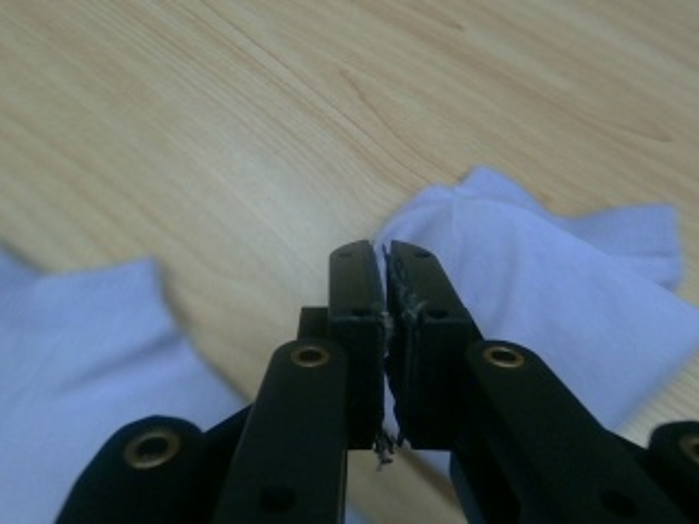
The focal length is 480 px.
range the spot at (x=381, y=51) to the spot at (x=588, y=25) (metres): 0.10
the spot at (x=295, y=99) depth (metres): 0.19
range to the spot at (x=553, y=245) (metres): 0.15
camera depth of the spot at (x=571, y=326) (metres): 0.15
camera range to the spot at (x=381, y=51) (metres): 0.20
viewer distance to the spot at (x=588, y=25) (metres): 0.22
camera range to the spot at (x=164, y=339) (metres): 0.14
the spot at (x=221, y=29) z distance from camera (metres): 0.20
